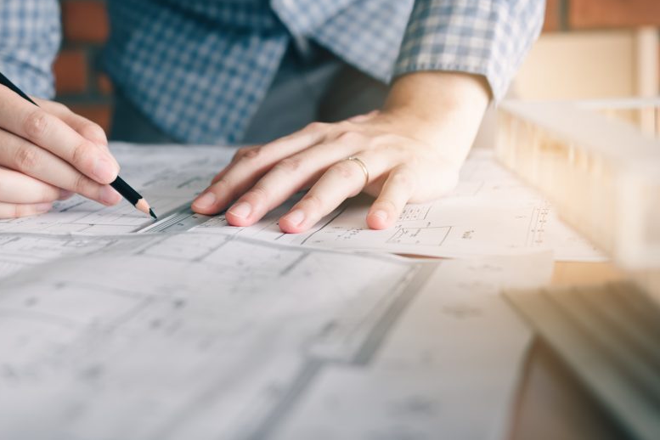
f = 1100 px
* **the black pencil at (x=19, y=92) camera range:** 751 mm
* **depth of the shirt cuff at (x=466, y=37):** 836 mm
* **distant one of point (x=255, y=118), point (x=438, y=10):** point (x=255, y=118)
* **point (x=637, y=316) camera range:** 508 mm
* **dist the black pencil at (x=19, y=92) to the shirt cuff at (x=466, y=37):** 337 mm
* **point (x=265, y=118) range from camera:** 1114 mm
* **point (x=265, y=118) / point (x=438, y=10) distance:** 296 mm
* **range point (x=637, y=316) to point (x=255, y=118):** 634 mm
